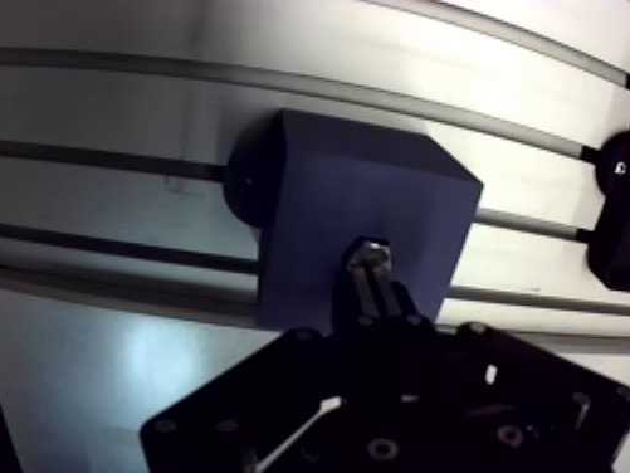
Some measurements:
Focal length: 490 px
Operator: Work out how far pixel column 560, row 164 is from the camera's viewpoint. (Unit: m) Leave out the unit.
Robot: 0.247
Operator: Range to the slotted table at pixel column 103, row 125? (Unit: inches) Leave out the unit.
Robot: 8.5
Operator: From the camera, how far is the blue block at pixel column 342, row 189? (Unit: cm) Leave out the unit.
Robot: 16.7
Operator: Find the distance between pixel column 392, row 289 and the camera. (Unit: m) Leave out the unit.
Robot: 0.160
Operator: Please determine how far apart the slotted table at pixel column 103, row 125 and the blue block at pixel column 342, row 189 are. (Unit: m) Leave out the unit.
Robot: 0.128
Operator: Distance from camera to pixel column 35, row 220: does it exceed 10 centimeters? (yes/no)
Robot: yes
